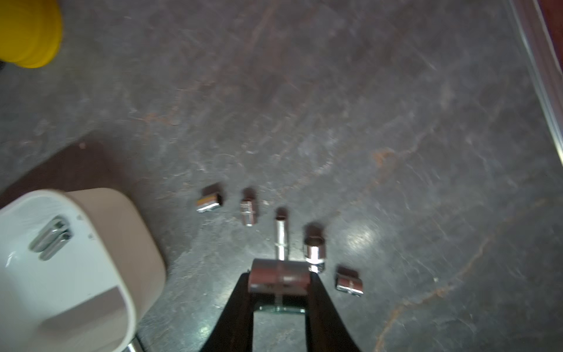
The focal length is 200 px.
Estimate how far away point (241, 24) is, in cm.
20.2
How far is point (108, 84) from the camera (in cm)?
22.7
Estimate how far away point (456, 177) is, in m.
0.195
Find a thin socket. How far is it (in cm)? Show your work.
Location: (247, 203)
Edges: (246, 198), (250, 226)
Size in pixels = √((250 − 246)² + (226 − 198)²) = 28 px
Physical size ≈ 2.9 cm
Depth = focal length × physical size / size in pixels = 200 × 2.9 / 28 = 20.7 cm
